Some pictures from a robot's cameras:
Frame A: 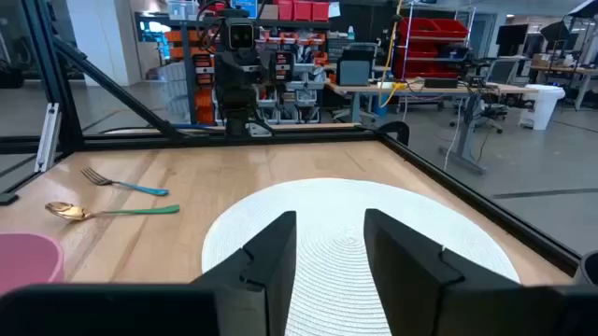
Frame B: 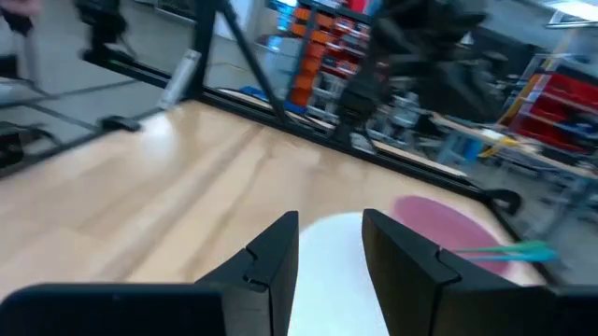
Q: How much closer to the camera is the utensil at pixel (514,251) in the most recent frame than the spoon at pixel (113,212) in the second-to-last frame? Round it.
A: 4 in.
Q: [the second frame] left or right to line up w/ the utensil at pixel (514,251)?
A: Right.
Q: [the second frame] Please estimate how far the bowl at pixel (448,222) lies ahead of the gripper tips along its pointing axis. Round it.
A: 11 in.
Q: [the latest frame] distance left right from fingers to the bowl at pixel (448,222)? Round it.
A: 8 in to the right.
